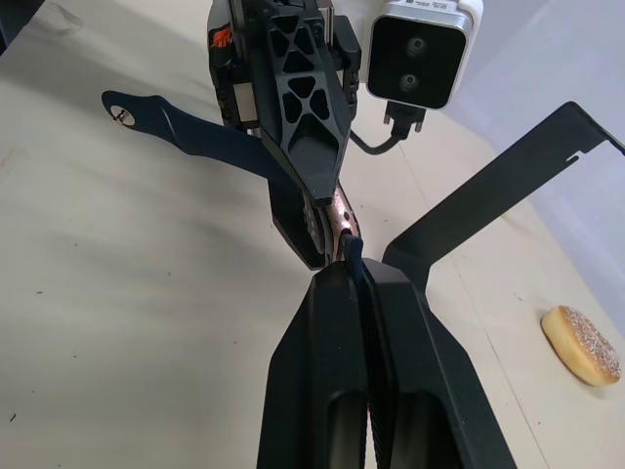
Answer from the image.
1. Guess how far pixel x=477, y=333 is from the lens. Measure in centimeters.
roughly 34.5 cm
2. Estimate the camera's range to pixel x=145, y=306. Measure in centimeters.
roughly 18.3 cm
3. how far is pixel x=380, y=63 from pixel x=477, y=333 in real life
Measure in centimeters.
roughly 26.8 cm
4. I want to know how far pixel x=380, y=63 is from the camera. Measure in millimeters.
roughly 169 mm
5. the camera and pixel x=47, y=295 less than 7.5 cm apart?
nope
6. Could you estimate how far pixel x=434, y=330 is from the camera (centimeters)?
roughly 6.9 cm
